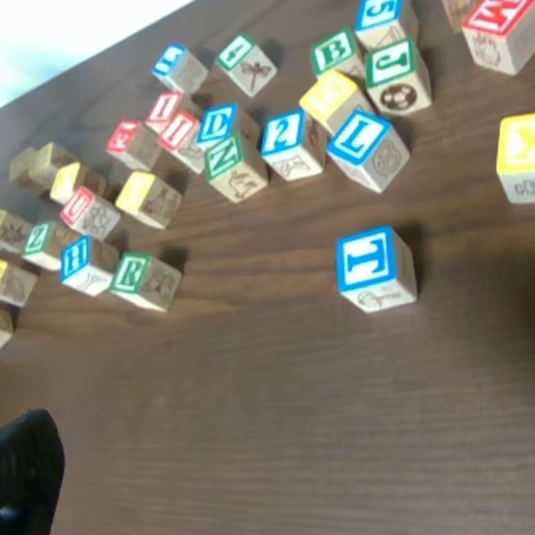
On which side should I place a label so it sits over the blue-faced cube near (375,274), right or left?
A. left B. right
B

If you were moving the blue-faced cube near (375,274) instead, would you move it left or right, as the camera sees it, to put it dead centre?
A. right B. left
B

